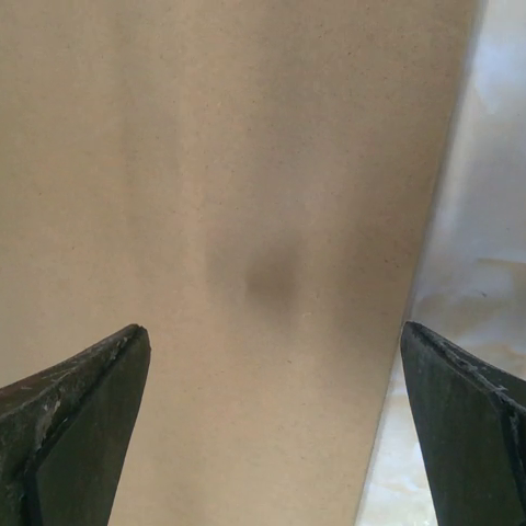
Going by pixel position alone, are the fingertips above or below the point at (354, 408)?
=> Above
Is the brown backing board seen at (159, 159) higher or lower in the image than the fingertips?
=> Higher
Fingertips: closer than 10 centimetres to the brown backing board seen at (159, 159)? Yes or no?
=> Yes
